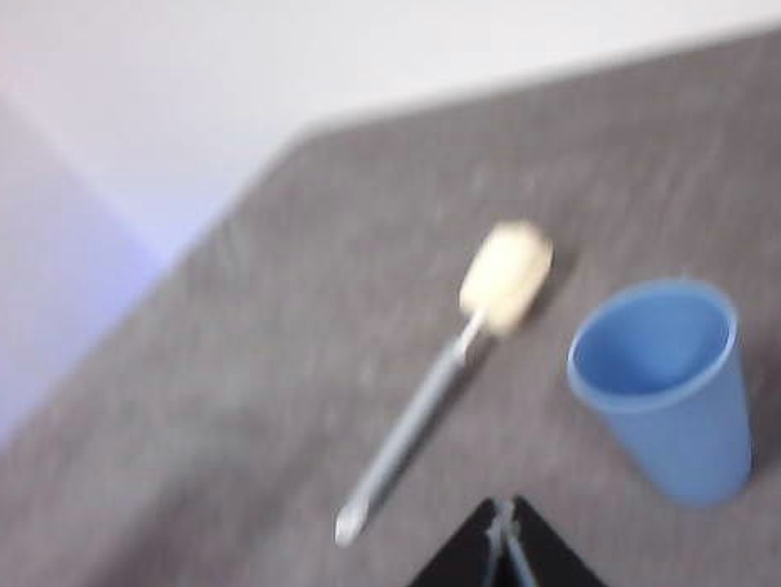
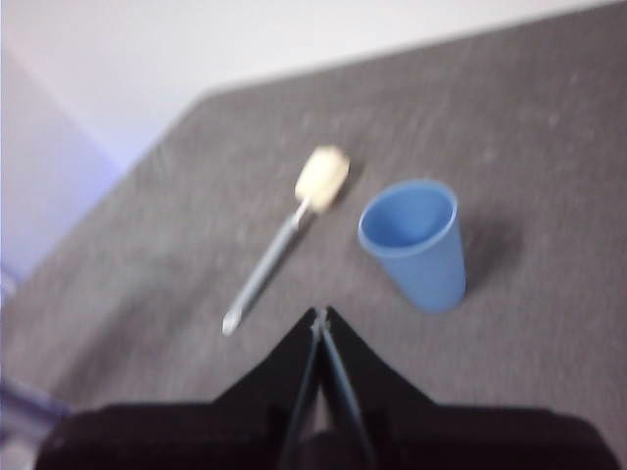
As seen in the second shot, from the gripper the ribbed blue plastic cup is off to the right.
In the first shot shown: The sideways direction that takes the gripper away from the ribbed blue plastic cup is left.
